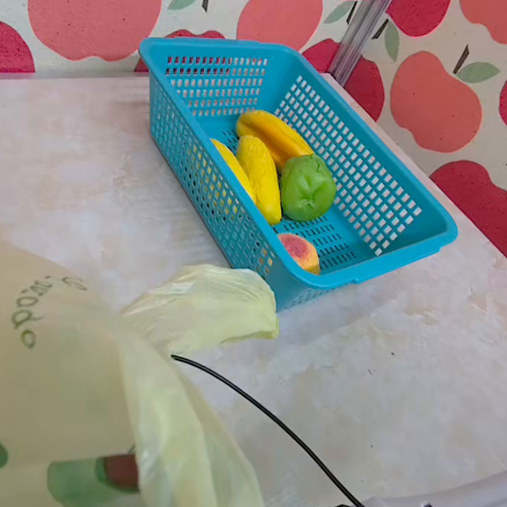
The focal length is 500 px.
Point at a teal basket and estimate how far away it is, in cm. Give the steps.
Pixel: (387, 223)
Edge pixels: (165, 38), (373, 277)
Apparent size = √((373 − 165)² + (277 − 38)²) = 317 px
Real size ≈ 34.8 cm
Distance from the camera = focal length × real size / apparent size = 500 × 34.8 / 317 = 54.9 cm
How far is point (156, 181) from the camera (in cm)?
58.0
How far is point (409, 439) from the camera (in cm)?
47.1
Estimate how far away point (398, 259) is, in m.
0.476
